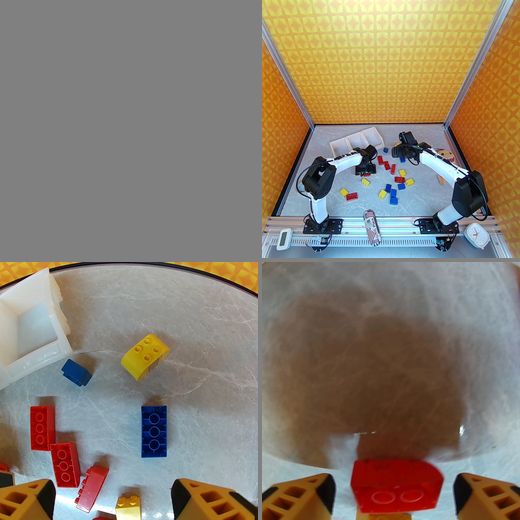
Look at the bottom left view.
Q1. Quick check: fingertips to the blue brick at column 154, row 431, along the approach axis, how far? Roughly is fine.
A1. approximately 11 cm

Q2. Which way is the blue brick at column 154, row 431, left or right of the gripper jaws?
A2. right

